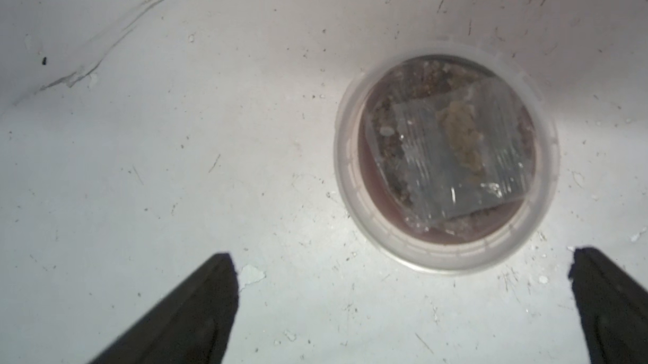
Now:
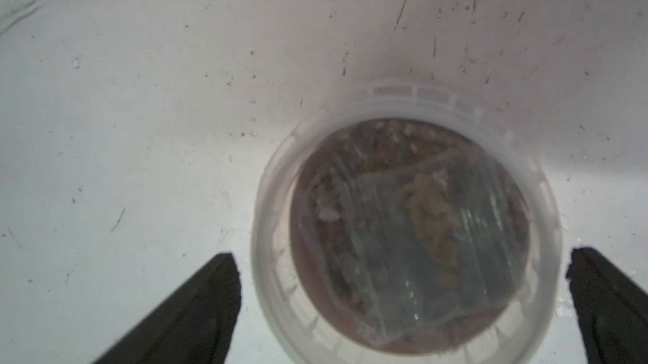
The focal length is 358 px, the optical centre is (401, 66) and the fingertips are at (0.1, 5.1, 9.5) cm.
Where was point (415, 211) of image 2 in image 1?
[449, 128]
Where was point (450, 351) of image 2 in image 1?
[473, 241]
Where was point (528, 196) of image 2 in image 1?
[534, 117]
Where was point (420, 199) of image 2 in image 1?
[453, 119]
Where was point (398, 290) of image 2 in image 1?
[436, 190]
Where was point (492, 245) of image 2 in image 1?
[507, 154]
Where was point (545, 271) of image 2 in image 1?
[545, 176]
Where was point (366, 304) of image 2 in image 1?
[412, 198]
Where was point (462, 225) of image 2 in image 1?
[484, 139]
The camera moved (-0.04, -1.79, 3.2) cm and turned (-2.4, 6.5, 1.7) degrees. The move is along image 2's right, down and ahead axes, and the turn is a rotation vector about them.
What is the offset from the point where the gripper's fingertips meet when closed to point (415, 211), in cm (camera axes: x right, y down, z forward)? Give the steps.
Same point in image 1: (449, 128)
Lens distortion: small
Without the rotation = (449, 128) rotated by (2.4, -6.5, -1.7) degrees = (409, 111)
Parallax in y = 111 - 211 = -100 px
Pixels from centre = 111 - 66 = 45 px
Depth = (focal length * move down - pixels from centre * move ahead) / parallax = (358 * (-1.79) - 45 * 3.2) / (-100) = (-640.82 - 144) / (-100) = -784.82 / (-100) = 7.8 cm
Right of the camera: about 0.3 cm
Down from the camera: about 3.0 cm
From the fingertips = (right, down, depth) - fingertips = (0.3, 3.0, 7.8) - (0.1, 5.1, 9.5) = (0.2, -2.1, -1.7) cm
Between the fingers? no
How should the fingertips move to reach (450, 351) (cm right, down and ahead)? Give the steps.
Same point in image 1: (473, 241)
Lens distortion: small
Without the rotation = (473, 241) rotated by (2.4, -6.5, -1.7) degrees = (435, 219)
Parallax in y = 219 - 351 = -132 px
Pixels from centre = 219 - 66 = 153 px
Depth = (focal length * move down - pixels from centre * move ahead) / parallax = (358 * (-1.79) - 153 * 3.2) / (-132) = (-640.82 - 489.6) / (-132) = -1130.42 / (-132) = 8.6 cm
Right of the camera: about 1.2 cm
Down from the camera: about 6.4 cm
From the fingertips = (right, down, depth) - fingertips = (1.2, 6.4, 8.6) - (0.1, 5.1, 9.5) = (1.1, 1.3, -0.9) cm
Between the fingers? yes
